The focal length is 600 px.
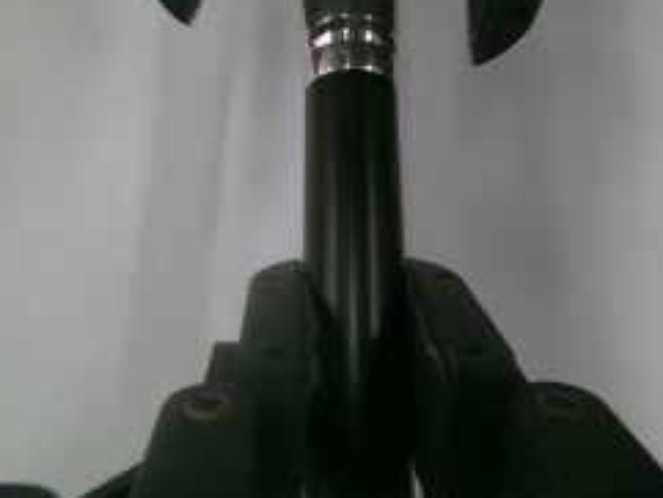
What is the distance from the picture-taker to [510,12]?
0.10m

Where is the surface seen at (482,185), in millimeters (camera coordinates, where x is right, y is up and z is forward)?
(43, 18, 174)

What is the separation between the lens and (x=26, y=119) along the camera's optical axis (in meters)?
0.16

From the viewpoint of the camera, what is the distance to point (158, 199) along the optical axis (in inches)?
6.29

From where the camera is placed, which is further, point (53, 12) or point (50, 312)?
point (53, 12)

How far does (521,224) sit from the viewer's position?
172mm

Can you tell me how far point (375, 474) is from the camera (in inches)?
3.22

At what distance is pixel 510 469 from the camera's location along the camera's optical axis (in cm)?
6.8

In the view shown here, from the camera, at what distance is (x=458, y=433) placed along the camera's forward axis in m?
0.07

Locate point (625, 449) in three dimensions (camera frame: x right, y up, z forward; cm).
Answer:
(3.0, -2.0, 6.2)

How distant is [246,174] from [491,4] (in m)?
0.09

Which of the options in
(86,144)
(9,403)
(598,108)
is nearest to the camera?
(9,403)

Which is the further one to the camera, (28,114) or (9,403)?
(28,114)

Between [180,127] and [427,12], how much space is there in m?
0.09

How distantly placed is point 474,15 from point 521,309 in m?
0.08

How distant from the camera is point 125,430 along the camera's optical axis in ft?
0.46

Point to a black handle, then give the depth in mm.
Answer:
(350, 218), 86 mm
